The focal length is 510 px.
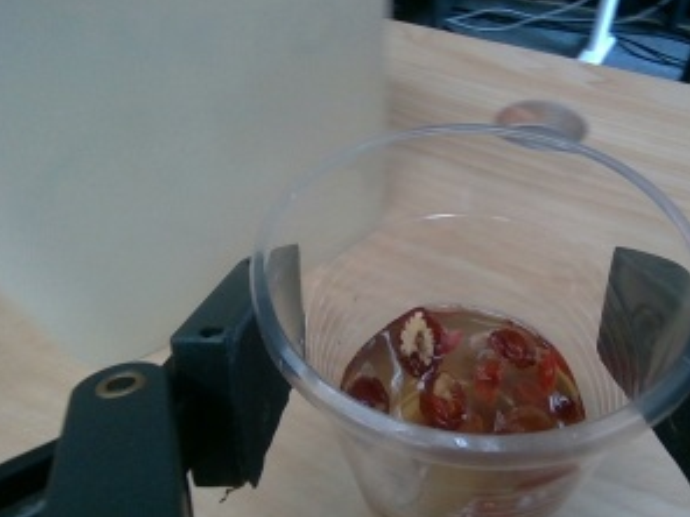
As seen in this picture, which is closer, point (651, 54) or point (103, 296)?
point (103, 296)

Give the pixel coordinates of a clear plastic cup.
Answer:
[481, 331]

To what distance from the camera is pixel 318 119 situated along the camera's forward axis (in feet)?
0.549

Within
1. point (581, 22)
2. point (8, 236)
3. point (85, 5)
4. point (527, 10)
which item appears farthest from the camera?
point (527, 10)

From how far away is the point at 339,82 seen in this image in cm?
16.4

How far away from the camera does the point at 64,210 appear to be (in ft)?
0.463

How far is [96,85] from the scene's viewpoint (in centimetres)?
12.5

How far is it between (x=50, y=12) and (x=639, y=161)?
0.797 ft

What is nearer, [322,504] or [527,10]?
[322,504]

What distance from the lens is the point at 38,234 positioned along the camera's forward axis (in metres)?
0.143

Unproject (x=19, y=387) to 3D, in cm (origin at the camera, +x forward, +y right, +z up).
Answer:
(18.3, -10.9, -4.4)

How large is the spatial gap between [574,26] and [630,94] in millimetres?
1672

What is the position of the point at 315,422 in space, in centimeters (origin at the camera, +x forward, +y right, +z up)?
(16.2, -0.9, -5.2)

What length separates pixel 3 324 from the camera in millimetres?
204

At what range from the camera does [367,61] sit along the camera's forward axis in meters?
0.166

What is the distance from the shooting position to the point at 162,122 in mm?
139

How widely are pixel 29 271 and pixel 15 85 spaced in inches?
2.18

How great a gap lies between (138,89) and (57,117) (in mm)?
19
